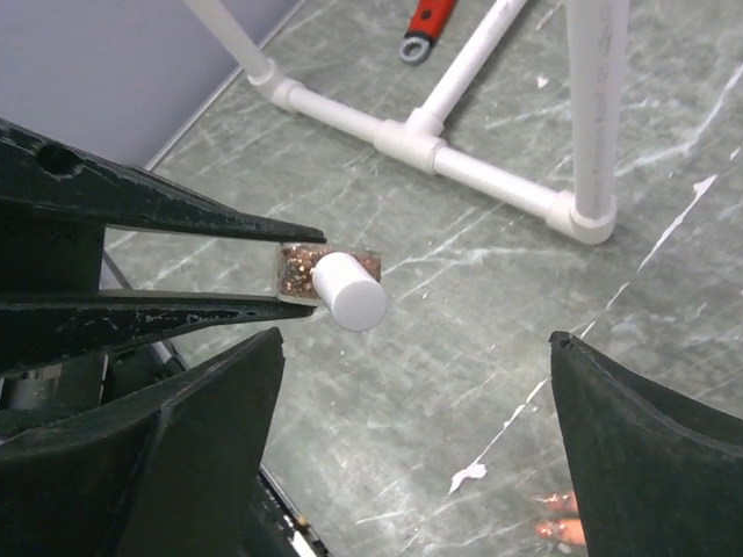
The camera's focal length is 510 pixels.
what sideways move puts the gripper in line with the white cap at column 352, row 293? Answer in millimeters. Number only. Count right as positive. -16
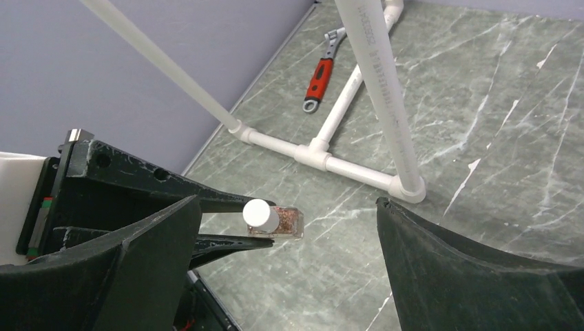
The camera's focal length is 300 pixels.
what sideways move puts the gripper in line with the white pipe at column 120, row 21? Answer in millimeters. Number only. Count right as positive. -235
